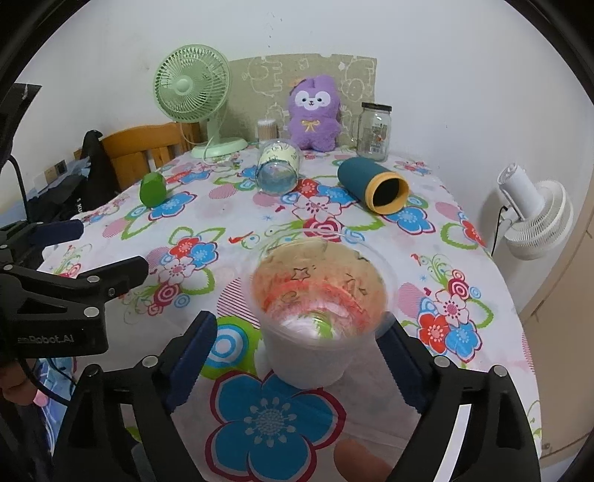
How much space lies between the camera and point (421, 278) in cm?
20.2

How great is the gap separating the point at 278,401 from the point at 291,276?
83mm

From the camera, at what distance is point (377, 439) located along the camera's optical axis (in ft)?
0.322

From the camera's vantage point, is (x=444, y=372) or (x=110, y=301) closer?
(x=444, y=372)

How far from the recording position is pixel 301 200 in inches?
12.73

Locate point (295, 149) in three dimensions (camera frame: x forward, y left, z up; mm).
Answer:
(341, 0, 167)

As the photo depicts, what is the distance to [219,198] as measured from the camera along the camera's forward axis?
1.108 feet

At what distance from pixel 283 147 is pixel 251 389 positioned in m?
0.316

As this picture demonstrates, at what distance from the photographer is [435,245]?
0.241m

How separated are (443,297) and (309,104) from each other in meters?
0.525

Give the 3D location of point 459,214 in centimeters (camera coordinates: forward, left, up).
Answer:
(30.7, -27.6, 6.6)

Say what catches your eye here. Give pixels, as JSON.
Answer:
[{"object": "clear plastic cup", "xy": [319, 315]}]

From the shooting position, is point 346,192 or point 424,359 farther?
point 346,192

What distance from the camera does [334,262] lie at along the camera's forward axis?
0.142m

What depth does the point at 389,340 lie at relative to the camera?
0.092 meters

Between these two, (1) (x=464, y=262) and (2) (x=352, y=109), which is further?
(2) (x=352, y=109)

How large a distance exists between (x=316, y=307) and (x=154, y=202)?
0.330 m

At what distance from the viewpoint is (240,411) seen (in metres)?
0.116
